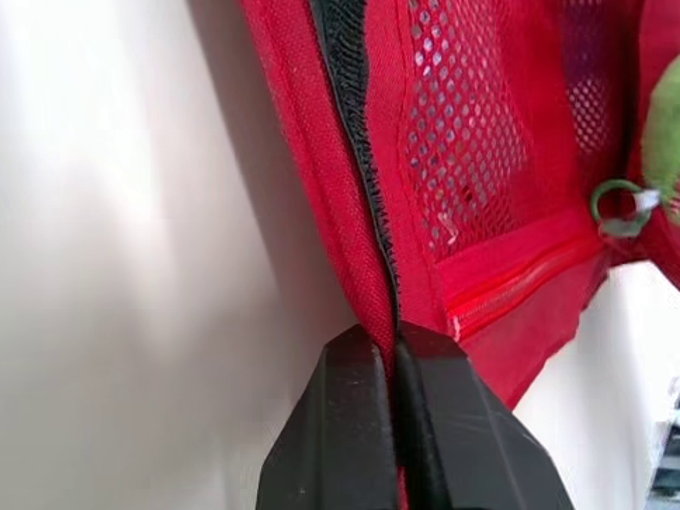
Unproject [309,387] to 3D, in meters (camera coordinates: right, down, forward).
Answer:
(-0.004, 0.018, 0.074)

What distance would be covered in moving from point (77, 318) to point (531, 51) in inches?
7.01

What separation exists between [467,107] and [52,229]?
0.365ft

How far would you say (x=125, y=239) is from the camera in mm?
82

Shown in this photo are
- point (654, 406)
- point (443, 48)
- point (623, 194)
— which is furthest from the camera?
point (654, 406)

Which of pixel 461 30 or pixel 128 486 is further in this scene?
pixel 461 30

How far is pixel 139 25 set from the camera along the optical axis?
0.294 feet

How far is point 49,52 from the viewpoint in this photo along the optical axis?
0.259ft

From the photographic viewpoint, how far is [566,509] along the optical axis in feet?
0.195

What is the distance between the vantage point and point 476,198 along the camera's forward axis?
0.501 feet

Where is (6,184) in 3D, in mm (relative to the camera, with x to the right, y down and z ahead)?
(-44, -9, 71)

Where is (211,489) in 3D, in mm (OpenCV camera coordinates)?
(-21, 38, 86)

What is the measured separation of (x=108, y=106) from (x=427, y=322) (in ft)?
0.228

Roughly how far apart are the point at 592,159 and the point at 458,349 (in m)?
0.203

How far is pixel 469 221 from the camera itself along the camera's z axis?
149 millimetres

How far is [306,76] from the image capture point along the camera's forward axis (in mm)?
88

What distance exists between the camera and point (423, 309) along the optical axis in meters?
0.109

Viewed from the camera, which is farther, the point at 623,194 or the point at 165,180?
the point at 623,194

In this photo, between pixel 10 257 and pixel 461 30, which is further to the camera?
pixel 461 30

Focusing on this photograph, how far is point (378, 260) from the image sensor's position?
0.088 metres

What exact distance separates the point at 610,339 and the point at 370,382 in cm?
27.7

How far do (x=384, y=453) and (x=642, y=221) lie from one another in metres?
0.227

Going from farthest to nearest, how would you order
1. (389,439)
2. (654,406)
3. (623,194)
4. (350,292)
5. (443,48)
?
1. (654,406)
2. (623,194)
3. (443,48)
4. (350,292)
5. (389,439)
